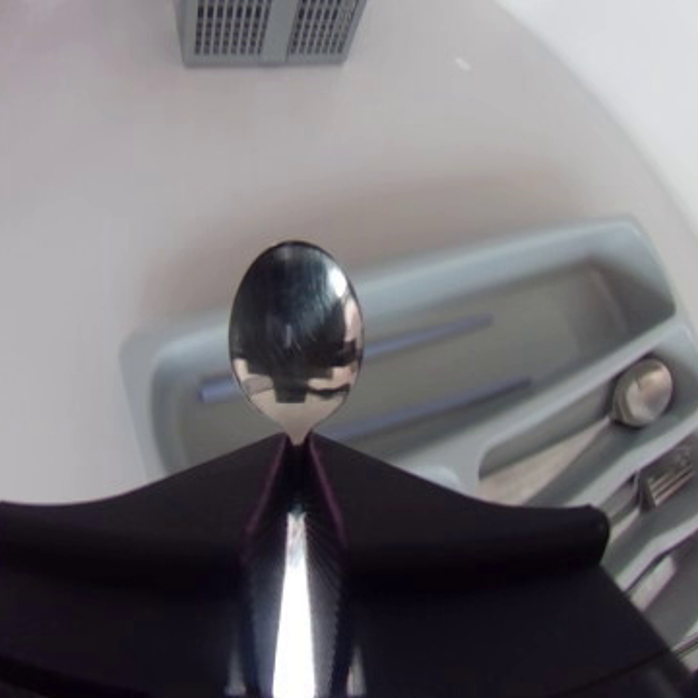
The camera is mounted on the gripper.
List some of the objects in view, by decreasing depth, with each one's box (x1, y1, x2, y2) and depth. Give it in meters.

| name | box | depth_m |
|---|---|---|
| gray plastic basket | [174, 0, 366, 66] | 0.280 |
| silver metal fork | [601, 446, 694, 545] | 0.225 |

